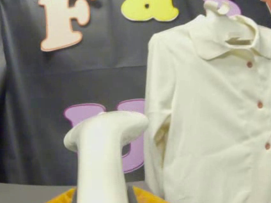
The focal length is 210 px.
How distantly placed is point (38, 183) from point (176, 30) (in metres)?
0.730

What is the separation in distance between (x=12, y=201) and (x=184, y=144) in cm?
36.9

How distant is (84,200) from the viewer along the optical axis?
0.106 metres

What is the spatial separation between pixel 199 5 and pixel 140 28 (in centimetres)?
33.2

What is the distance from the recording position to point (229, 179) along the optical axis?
0.346m

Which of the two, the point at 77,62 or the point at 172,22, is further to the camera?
the point at 172,22

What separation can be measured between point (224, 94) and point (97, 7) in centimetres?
66.6

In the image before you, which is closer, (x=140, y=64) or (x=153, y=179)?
(x=153, y=179)

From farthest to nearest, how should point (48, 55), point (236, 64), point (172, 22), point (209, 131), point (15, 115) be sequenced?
point (172, 22)
point (48, 55)
point (15, 115)
point (236, 64)
point (209, 131)

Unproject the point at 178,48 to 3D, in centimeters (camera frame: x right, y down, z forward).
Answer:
(9.1, -12.3, 41.4)

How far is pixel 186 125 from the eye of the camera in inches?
14.48

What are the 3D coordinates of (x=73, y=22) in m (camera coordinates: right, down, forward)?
(-0.237, -0.363, 0.755)

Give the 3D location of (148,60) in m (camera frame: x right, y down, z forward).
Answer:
(0.029, -0.099, 0.434)

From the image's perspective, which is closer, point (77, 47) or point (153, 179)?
point (153, 179)

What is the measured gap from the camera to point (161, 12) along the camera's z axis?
798 mm

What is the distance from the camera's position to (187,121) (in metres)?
0.369

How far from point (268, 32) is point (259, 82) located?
0.209m

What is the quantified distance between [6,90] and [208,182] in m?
0.704

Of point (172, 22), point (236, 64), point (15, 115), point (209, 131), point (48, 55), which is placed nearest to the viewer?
point (209, 131)

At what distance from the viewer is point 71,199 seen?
0.386 ft

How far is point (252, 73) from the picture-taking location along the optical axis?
410 mm

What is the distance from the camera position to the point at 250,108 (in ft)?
1.278

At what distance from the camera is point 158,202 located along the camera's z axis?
0.394ft
